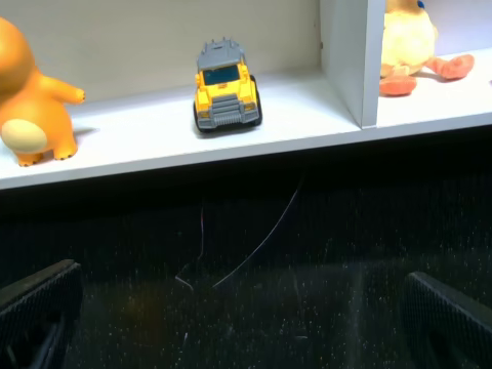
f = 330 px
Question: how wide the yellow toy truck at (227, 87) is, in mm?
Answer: 57 mm

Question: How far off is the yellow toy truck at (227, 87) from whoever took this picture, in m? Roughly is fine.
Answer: 0.31 m

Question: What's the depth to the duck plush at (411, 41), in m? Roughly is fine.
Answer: 0.32 m

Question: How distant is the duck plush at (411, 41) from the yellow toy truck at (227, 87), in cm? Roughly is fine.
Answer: 19 cm

